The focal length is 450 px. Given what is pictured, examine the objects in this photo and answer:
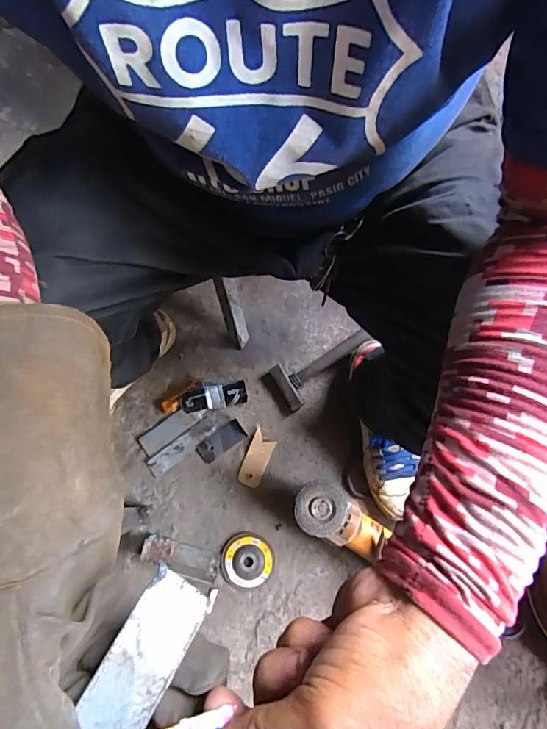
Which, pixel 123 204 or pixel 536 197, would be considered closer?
pixel 536 197

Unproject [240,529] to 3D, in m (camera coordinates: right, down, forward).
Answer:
(-0.055, 0.272, 0.737)

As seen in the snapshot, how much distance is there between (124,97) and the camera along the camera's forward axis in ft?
0.757

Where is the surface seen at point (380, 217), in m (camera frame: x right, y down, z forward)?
(0.095, -0.130, 0.398)

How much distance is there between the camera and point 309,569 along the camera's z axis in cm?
71.8

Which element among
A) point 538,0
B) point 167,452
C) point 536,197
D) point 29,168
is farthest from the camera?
point 167,452

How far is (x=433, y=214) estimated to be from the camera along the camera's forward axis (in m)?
0.355

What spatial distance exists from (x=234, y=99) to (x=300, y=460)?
0.614 m

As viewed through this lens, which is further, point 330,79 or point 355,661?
point 330,79

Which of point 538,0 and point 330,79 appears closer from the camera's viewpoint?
point 538,0

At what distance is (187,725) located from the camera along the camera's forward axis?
7.99 inches

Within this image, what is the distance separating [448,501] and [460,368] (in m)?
0.072

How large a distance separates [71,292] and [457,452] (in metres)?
0.298

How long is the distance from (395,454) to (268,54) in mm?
599

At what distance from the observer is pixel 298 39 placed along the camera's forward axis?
0.672ft

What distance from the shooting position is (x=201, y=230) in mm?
416

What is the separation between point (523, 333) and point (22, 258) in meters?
0.301

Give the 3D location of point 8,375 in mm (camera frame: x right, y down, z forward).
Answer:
(-135, 6, 228)

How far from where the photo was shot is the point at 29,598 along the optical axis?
20.6 centimetres

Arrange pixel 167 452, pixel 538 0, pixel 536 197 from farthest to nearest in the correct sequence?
1. pixel 167 452
2. pixel 536 197
3. pixel 538 0

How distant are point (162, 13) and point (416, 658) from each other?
29.3 centimetres

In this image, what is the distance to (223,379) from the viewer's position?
0.787 m

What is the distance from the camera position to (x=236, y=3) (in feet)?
0.630
